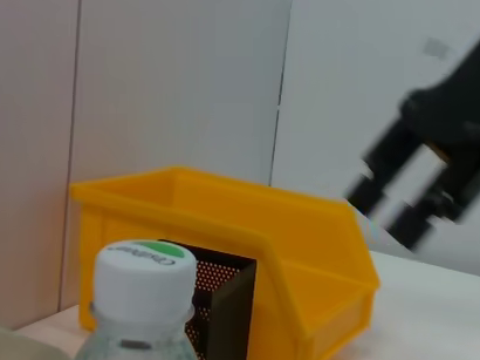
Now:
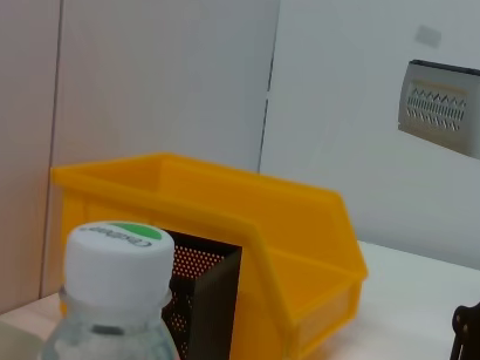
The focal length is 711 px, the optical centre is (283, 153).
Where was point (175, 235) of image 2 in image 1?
[192, 250]
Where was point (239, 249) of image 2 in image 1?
[254, 262]
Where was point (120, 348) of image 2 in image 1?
out of view
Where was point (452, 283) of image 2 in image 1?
[463, 293]
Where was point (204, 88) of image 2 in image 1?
[216, 102]
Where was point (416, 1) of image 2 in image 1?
[424, 14]
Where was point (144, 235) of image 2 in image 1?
[168, 253]
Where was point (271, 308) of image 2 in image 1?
[285, 320]
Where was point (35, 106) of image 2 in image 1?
[54, 123]
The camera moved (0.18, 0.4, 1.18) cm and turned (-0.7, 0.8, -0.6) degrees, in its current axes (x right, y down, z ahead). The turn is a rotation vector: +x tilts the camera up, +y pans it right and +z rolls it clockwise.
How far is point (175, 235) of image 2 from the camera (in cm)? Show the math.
Match in image 1: (192, 250)
Lens distortion: small
With the camera's turn undone = (192, 250) rotated by (0.7, -0.8, 0.6) degrees = (181, 240)
Shift in x = 181 - 175 = 6 px, too small to triangulate
Depth ≈ 46.0 cm
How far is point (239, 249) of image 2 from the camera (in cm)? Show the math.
Match in image 1: (254, 262)
Lens distortion: small
With the camera's turn undone = (254, 262) rotated by (0.7, -0.8, 0.6) degrees = (243, 253)
Shift in x = 243 - 239 = 4 px, too small to triangulate
Depth ≈ 44.1 cm
